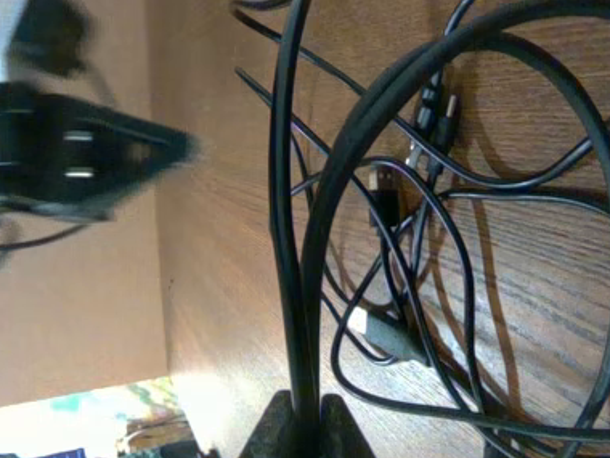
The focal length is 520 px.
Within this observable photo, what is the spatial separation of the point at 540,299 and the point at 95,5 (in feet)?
2.71

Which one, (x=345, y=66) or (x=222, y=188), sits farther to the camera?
(x=222, y=188)

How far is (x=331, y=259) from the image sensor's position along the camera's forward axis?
29.3 centimetres

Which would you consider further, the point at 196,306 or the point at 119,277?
the point at 119,277

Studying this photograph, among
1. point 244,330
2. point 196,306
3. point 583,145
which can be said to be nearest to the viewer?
point 583,145

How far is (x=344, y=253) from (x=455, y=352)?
3.67 inches

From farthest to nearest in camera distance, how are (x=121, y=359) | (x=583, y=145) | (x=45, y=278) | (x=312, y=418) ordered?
(x=121, y=359)
(x=45, y=278)
(x=583, y=145)
(x=312, y=418)

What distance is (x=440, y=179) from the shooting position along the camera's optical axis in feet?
0.65

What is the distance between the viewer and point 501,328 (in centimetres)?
17.6

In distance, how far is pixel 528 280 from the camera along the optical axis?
0.16 m

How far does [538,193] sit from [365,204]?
0.11 meters

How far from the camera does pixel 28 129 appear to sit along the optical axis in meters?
0.29

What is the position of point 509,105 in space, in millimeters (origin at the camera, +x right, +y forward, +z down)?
(65, 164, -39)

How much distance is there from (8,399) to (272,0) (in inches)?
32.41

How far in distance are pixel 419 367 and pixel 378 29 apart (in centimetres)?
14.8

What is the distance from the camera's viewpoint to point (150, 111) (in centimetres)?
85.5

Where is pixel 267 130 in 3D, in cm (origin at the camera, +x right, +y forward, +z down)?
(-2.6, 36.9, -6.9)

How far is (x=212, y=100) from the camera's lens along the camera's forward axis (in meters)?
0.50

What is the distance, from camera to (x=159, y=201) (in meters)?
0.87

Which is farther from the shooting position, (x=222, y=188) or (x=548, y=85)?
(x=222, y=188)

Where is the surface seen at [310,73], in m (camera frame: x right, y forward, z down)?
(0.003, 0.296, -0.089)

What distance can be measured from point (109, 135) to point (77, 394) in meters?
0.74

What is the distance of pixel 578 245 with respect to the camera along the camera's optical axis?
0.476 ft
